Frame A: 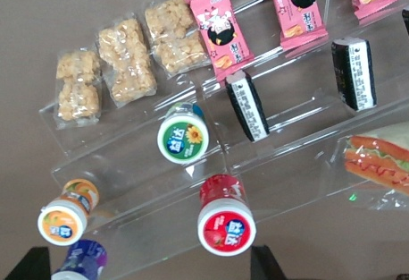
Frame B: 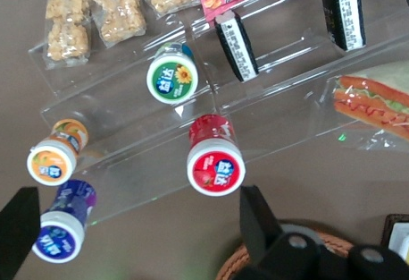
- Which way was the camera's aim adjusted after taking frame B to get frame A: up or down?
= up
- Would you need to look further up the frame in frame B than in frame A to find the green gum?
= yes
